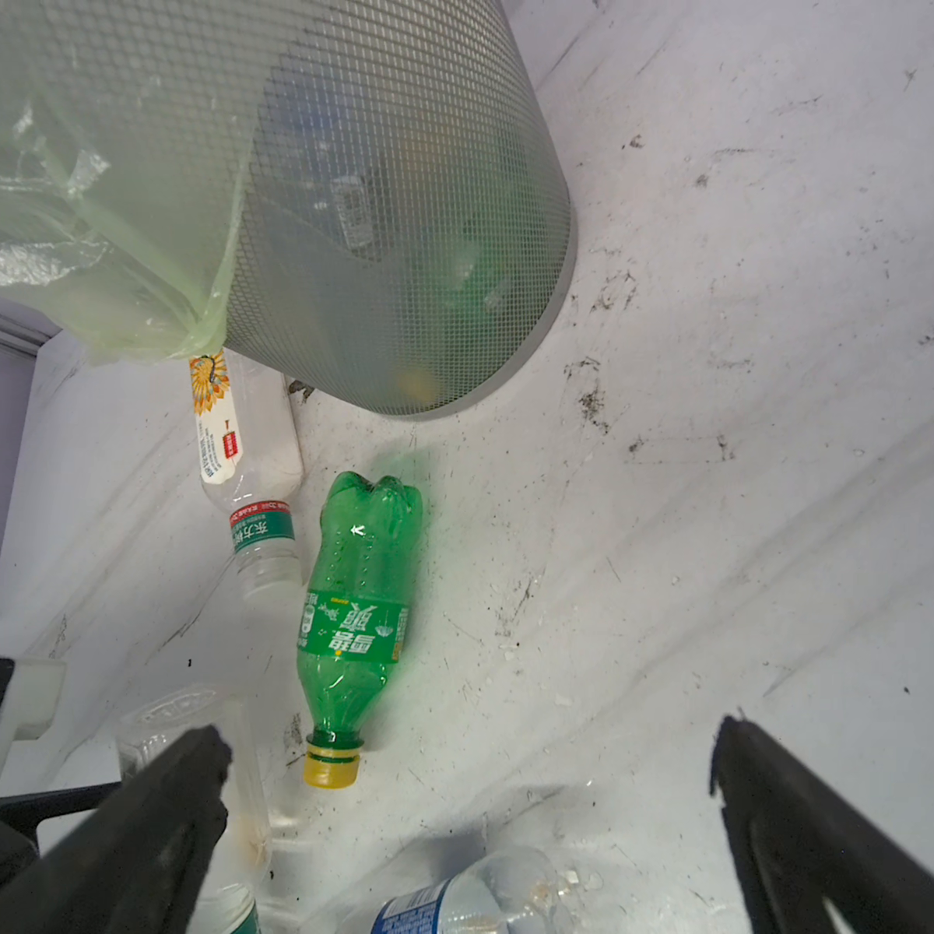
How far are the fingers' ends from the blue label at pixel <423, 906>?
Answer: 0.202 metres
What lateral correction lines the TCP up with the green bottle at pixel <360, 588>?
Answer: Left by 0.060 metres
Estimate how much forward motion is left before the fingertips come level with the green bottle at pixel <360, 588>.
Answer: 0.168 metres
